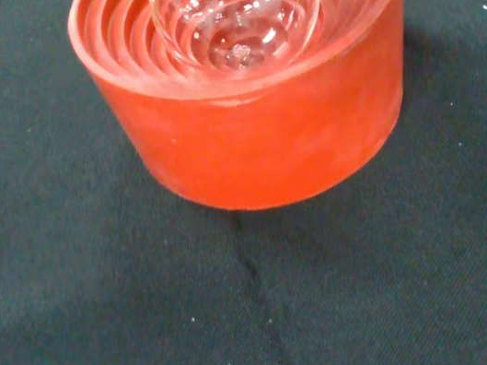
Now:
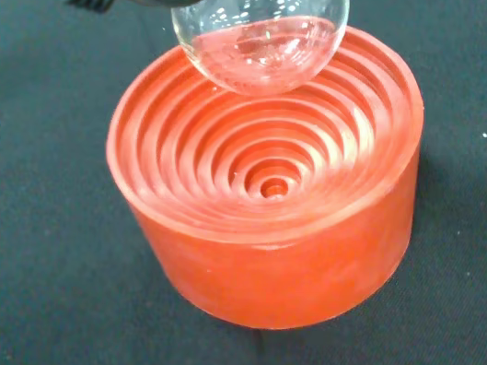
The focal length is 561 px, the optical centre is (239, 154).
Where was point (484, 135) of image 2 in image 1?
[485, 7]
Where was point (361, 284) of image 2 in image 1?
[340, 155]
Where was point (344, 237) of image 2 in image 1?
[313, 92]
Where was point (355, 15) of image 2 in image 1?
out of view
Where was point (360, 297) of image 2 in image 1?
[341, 171]
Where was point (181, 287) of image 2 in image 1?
[157, 169]
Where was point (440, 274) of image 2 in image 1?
[429, 147]
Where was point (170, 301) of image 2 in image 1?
[149, 188]
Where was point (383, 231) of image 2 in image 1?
[360, 92]
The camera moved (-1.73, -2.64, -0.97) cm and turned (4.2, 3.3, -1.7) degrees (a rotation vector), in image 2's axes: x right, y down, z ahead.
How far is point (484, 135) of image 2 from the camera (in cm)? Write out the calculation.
Match in image 1: (485, 7)
Lens distortion: small
Without the rotation = (485, 7) rotated by (-4.2, -3.3, 1.7) degrees = (447, 60)
Parallax in y = 60 - 135 = -75 px
Pixels from centre = 60 - 154 = -94 px
Depth = (focal length · move down - pixels from centre · move ahead) / parallax = (561 · (-2.64) - (-94) · (-0.97)) / (-75) = (-1481.04 - 91.18) / (-75) = -1572.22 / (-75) = 21.0 cm
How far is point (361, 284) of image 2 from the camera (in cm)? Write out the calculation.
Match in image 1: (340, 155)
Lens distortion: small
Without the rotation = (340, 155) rotated by (-4.2, -3.3, 1.7) degrees = (307, 199)
Parallax in y = 199 - 284 = -85 px
Pixels from centre = 199 - 154 = 45 px
Depth = (focal length · move down - pixels from centre · move ahead) / parallax = (561 · (-2.64) - 45 · (-0.97)) / (-85) = (-1481.04 - (-43.65)) / (-85) = -1437.39 / (-85) = 16.9 cm
